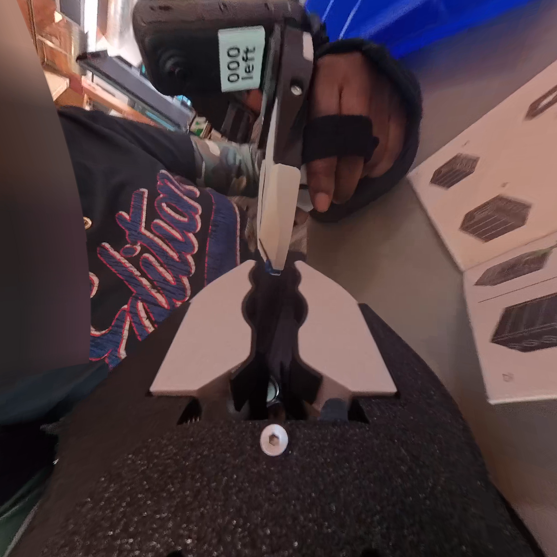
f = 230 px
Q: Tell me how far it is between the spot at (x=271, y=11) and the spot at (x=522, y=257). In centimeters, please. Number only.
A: 20.1
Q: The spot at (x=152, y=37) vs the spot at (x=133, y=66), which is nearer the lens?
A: spot at (x=152, y=37)
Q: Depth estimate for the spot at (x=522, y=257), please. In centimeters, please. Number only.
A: 10.9
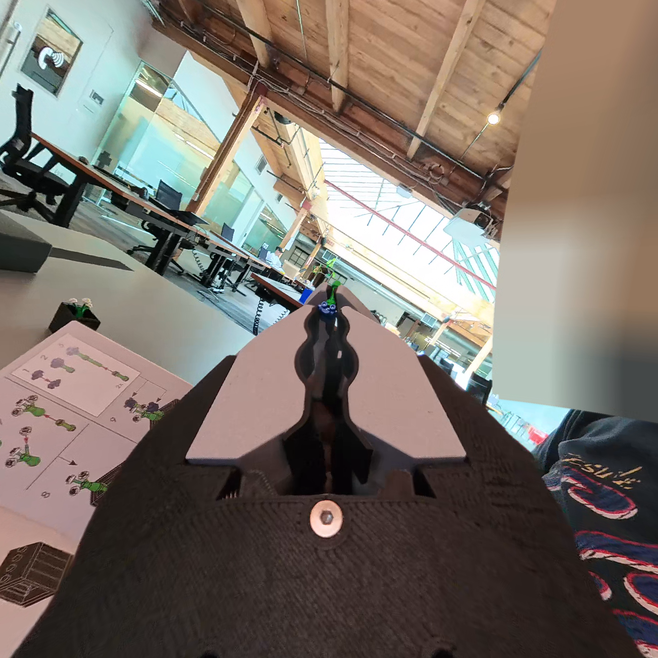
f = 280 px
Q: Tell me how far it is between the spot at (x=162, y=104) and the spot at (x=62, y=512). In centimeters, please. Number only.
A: 633.4
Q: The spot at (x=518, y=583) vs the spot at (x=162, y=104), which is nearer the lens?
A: spot at (x=518, y=583)
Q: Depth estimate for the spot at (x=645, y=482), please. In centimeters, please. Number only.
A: 14.7
